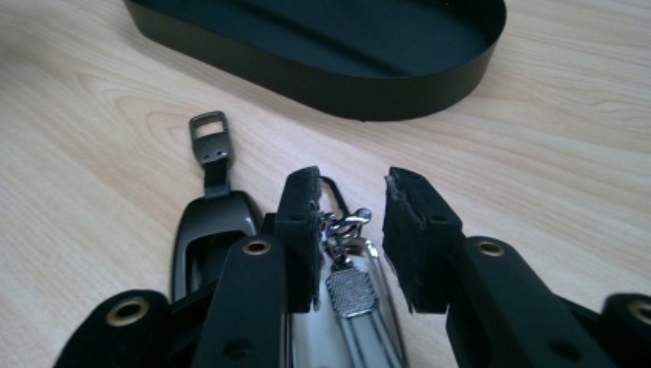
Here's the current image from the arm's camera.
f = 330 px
Question: Find the real distance, not the image one, between the silver key at (349, 287) and the black fob at (211, 226). Tell me briefly.
Answer: roughly 0.060 meters

Question: More than 0.08 meters between the camera and the black fob at (211, 226)?
Answer: yes

Question: For the log: distance between point (456, 85) and point (472, 180)? Tell me briefly.
Answer: 0.055 meters

Question: Please tell me the depth of point (472, 180) as seen from the camera. Tell me briefly.
Answer: Roughly 0.165 meters.

Question: How much farther off is point (169, 287) than point (315, 336)? Tell me briefly.
Answer: Close to 0.029 meters.

Question: Compare point (456, 85) with the silver key at (349, 287): which one is closer to the camera? Answer in a sentence.
Answer: That would be the silver key at (349, 287).

